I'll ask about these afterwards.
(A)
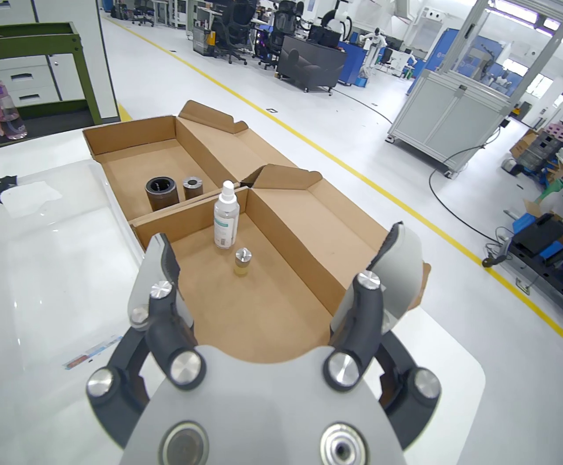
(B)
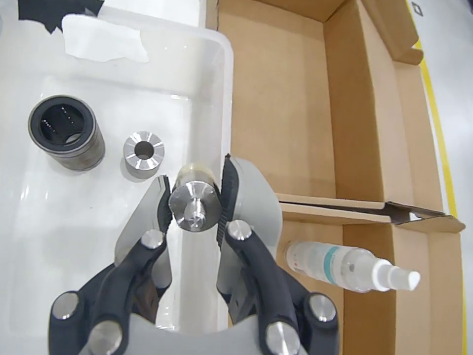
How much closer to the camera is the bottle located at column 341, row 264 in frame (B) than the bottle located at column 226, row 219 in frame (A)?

121 millimeters

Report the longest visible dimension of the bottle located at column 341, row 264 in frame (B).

about 135 millimeters

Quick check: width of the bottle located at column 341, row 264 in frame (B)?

about 40 millimeters

